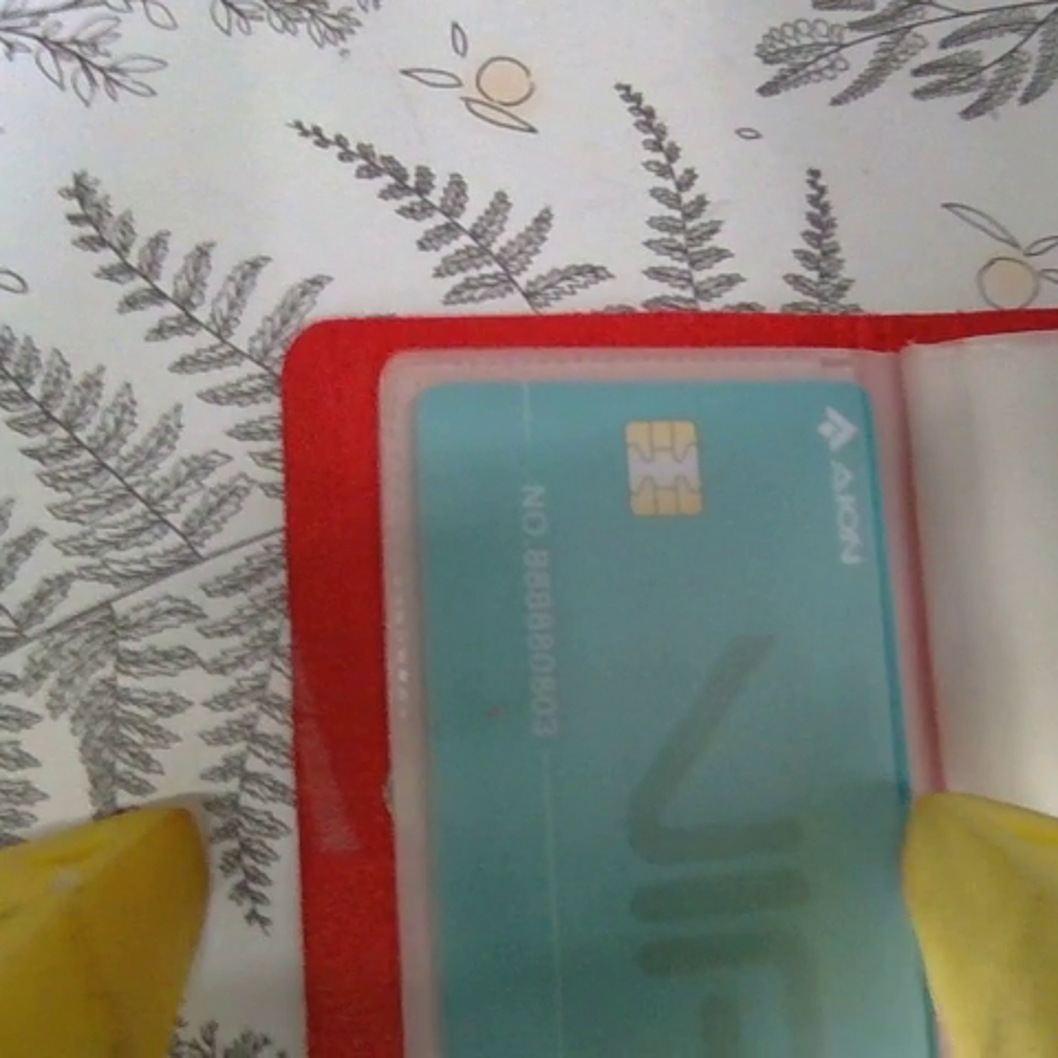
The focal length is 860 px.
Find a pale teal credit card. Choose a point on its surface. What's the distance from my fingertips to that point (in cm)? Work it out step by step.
Where the fingertips would meet: at (552, 844), depth ≈ 9.4 cm
Pale teal credit card: at (668, 739), depth ≈ 9.9 cm
Forward = object depth - fingertip depth = 9.9 - 9.4 = 0.5 cm
Right of the fingertips ≈ 1.4 cm
Down from the fingertips ≈ -1.0 cm
Distance = √(forward² + right² + down²) = √(0.5² + 1.4² + (-1.0)²) = 1.8 cm
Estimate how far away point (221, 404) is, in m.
0.104
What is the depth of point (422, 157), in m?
0.111
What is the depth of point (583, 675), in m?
0.100
